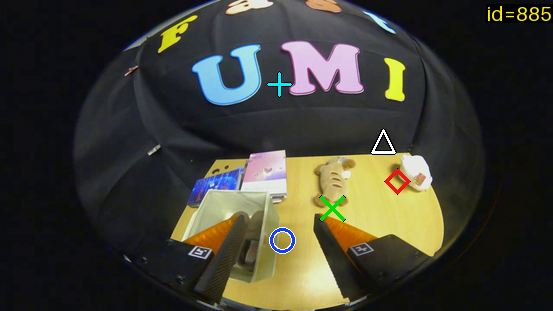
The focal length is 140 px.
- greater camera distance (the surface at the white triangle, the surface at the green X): The surface at the white triangle.
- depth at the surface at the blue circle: 380 millimeters.
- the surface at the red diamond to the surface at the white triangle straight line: 358 millimeters.
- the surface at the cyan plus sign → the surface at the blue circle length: 683 millimeters.
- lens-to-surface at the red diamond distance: 460 millimeters.
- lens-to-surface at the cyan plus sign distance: 531 millimeters.
